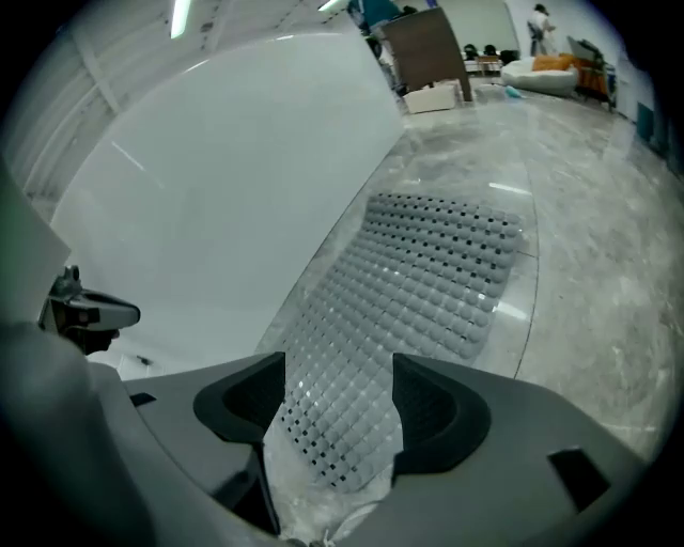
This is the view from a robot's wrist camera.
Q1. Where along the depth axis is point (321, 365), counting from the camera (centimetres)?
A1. 31

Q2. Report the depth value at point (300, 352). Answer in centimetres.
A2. 35

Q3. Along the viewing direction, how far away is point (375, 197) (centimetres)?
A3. 45

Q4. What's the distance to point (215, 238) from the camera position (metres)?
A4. 0.30

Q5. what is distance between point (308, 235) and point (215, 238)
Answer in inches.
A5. 10

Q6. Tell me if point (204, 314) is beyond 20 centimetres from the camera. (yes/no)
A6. yes

